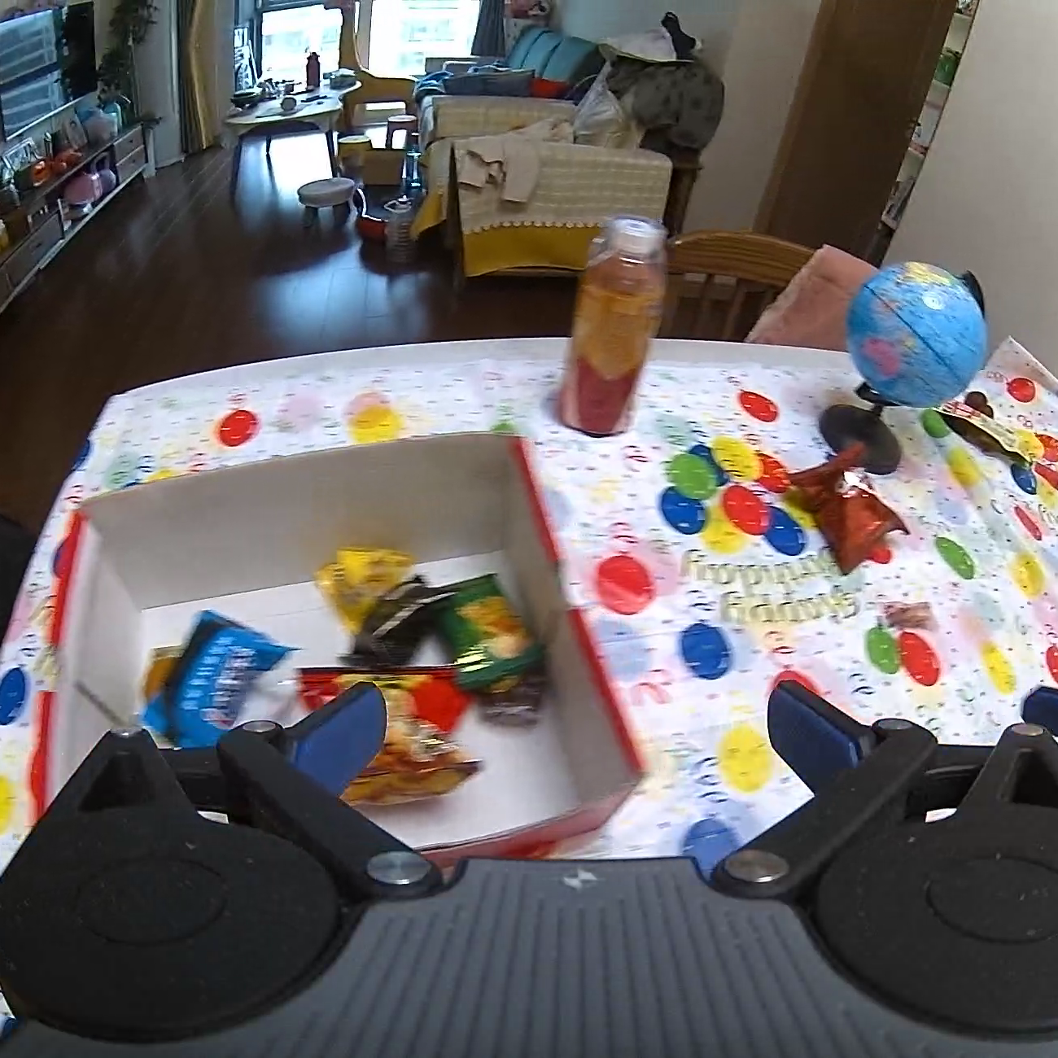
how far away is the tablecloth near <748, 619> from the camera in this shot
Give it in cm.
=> About 42.0 centimetres.
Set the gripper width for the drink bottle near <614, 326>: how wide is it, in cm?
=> About 6.5 centimetres across.
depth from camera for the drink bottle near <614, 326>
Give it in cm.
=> The depth is 43.9 centimetres.
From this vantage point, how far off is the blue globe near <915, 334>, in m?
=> The blue globe near <915, 334> sits about 0.430 metres away.
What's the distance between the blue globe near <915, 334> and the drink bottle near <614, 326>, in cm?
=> That's roughly 25.3 centimetres.
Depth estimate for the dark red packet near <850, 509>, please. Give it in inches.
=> It's 18.1 inches away.
